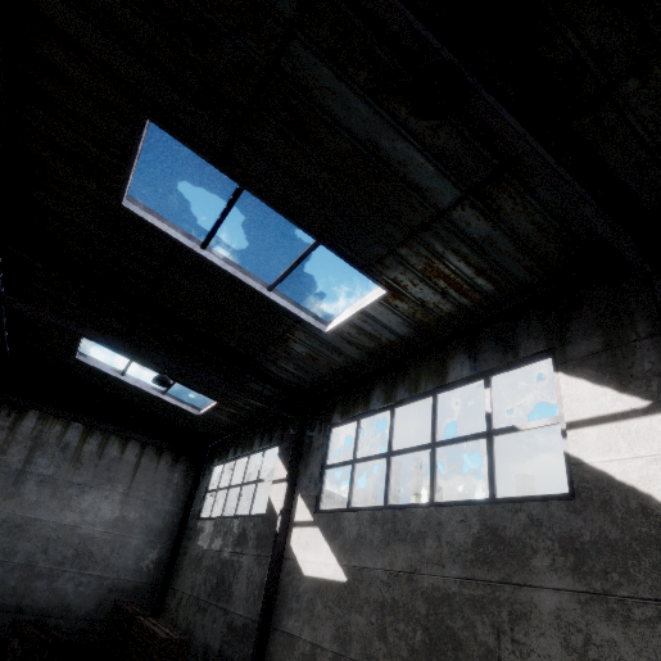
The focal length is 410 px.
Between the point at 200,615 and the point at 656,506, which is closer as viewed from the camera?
the point at 656,506

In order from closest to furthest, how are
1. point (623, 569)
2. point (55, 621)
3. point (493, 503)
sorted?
1. point (623, 569)
2. point (493, 503)
3. point (55, 621)

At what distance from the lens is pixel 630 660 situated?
12.3 feet

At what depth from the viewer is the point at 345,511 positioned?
808 centimetres

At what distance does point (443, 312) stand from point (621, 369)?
2.86 m

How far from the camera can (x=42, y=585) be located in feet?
40.4

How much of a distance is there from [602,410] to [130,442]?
51.2 ft

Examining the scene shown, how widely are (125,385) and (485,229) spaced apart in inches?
498

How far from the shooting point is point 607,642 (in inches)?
155

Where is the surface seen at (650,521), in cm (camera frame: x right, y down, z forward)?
(321, 194, 414)

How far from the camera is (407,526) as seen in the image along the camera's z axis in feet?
21.6

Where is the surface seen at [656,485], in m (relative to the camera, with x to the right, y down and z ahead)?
(3.33, 1.61, 4.24)

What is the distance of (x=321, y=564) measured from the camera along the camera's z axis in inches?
310

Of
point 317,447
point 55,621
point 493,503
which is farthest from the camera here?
point 55,621

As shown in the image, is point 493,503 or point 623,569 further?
point 493,503

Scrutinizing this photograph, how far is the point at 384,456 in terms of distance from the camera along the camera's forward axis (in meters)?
7.87

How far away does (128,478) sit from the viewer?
14923mm

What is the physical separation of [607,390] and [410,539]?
11.8ft

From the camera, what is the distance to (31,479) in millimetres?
13222

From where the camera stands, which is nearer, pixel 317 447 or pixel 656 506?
pixel 656 506

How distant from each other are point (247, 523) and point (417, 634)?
6.83 meters

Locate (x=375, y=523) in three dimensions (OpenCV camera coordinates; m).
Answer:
(0.80, 3.49, 7.19)

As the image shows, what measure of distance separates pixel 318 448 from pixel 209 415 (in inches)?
234
